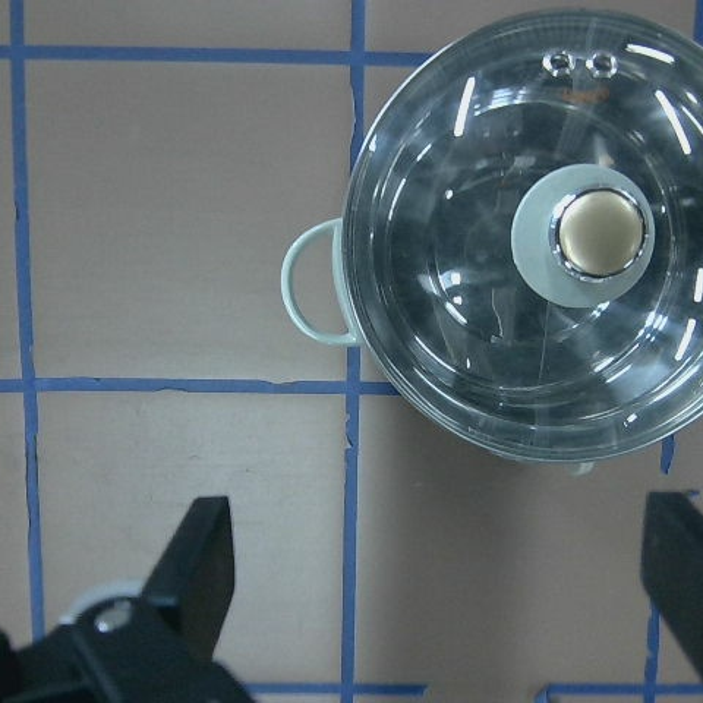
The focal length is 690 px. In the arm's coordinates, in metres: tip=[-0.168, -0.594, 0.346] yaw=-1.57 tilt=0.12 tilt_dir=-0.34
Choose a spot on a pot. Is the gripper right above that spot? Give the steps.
Pot: pixel (566, 252)
Where the gripper would land: (402, 382)
Offset right in the image ≈ 0.071 m
Offset up in the image ≈ 0.066 m
Image right, in the arm's axes = (cos(yaw), sin(yaw)) = (cos(-1.57), sin(-1.57)) = (0.001, -1.000)
Image up, in the arm's axes = (-sin(yaw), cos(yaw)) = (1.000, 0.001)
Move = offset right · image right + offset up · image up = 0.071 · (0.001, -1.000) + 0.066 · (1.000, 0.001) = (0.066, -0.071) m
New position = tip + move = (-0.168, -0.594) + (0.066, -0.071) = (-0.102, -0.665) m
Length of the move = √(0.066² + (-0.071)²) = 0.097 m
Lined up (within 0.02 m)? 0.097 ≥ 0.02, so no
